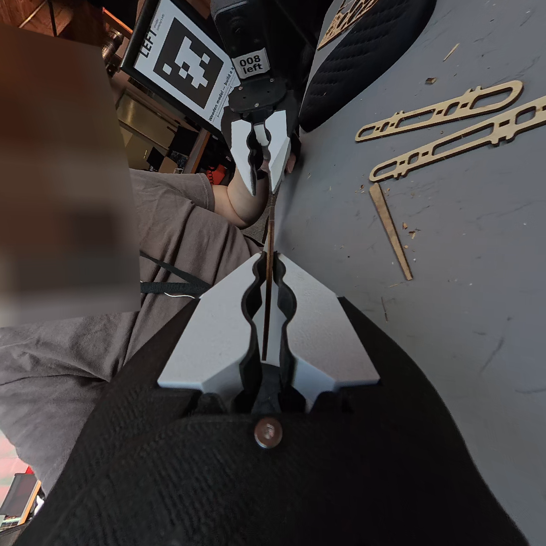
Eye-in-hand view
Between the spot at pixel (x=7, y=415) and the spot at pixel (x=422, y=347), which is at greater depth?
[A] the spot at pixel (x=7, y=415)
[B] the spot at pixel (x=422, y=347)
A
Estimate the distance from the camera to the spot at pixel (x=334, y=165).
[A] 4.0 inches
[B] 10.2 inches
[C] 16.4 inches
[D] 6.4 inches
B
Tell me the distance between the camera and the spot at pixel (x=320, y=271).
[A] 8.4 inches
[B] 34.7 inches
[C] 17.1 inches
A
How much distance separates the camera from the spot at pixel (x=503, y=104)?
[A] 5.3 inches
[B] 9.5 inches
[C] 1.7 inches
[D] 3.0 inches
A
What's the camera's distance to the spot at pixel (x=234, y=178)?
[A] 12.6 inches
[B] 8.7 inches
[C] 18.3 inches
C
